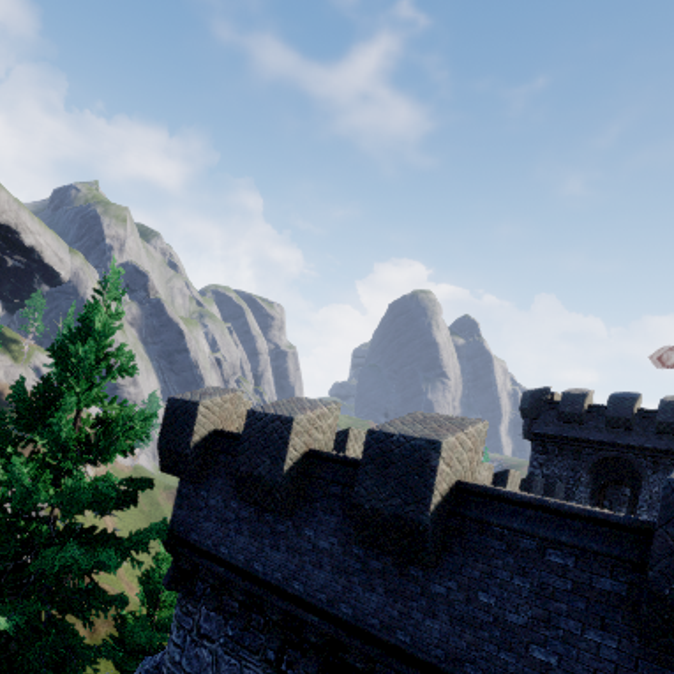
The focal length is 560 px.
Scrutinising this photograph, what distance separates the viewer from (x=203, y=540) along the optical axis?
37.8 feet

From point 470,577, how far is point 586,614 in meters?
1.47

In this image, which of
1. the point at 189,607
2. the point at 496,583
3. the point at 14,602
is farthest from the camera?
the point at 189,607

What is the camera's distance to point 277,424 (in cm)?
1032

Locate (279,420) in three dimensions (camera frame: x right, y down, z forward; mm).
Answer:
(-1102, 1596, 10320)

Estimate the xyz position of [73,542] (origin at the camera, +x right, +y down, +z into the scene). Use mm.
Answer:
(-5038, 3936, 9811)

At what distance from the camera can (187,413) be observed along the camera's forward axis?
1225 cm

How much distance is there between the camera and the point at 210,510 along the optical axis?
11.6 m

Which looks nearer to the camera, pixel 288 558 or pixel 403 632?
pixel 403 632

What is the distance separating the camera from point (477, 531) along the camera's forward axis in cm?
797

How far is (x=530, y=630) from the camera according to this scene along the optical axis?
23.5 feet

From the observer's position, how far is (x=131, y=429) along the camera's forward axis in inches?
448

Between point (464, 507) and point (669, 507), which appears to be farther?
point (464, 507)

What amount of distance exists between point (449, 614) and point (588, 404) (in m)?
31.3

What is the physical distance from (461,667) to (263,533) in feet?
14.3

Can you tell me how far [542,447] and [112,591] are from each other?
37405mm

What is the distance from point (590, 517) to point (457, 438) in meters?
1.96

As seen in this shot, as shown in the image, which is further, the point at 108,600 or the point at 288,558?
the point at 108,600

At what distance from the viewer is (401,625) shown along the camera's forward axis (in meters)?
8.21

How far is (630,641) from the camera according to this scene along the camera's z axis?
6.53 meters

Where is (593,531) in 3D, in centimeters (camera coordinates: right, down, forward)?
(306, 241, 714)

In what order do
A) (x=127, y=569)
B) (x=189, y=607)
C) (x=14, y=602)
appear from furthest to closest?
(x=127, y=569), (x=189, y=607), (x=14, y=602)

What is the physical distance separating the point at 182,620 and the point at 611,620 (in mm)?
9097
